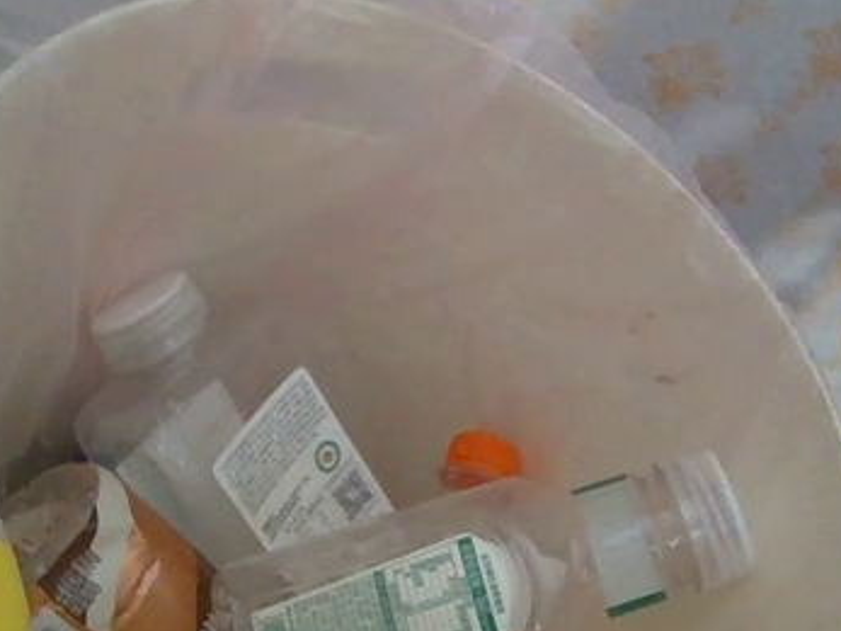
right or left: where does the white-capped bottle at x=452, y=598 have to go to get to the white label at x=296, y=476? left
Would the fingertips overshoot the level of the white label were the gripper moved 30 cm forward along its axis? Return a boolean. true
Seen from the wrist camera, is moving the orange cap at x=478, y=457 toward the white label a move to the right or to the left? left
